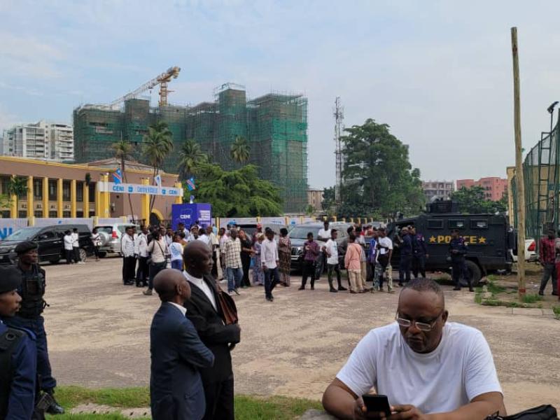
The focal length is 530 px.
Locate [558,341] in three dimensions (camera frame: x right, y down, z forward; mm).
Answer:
(4287, 2022, 8094)

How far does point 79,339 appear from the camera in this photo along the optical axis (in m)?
8.51

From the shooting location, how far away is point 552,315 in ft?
33.5

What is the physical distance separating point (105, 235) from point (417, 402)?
26612mm

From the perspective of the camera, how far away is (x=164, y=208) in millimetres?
61312

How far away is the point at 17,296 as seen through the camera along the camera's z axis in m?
3.04

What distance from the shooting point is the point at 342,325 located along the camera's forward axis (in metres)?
9.38

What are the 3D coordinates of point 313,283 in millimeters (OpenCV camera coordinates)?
(910, 2022, 14383)

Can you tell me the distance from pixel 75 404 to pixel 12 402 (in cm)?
289

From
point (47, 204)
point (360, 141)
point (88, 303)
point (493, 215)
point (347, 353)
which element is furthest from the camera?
point (360, 141)

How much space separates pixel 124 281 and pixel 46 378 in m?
10.8

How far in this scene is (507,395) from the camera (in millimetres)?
5559

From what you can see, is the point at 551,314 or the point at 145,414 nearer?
the point at 145,414

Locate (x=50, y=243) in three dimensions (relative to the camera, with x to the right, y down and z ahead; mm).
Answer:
(-9732, 1437, 22234)

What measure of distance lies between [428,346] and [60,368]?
5.85 metres

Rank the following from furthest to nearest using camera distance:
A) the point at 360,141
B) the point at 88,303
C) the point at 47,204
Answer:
the point at 360,141 > the point at 47,204 > the point at 88,303

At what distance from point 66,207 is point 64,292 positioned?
42.3 meters

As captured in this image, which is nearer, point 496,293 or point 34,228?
point 496,293

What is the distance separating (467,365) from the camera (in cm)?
244

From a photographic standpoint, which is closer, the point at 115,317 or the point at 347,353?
the point at 347,353

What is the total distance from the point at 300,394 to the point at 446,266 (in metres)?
10.5

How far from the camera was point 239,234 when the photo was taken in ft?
49.6

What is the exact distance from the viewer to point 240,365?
6906 mm
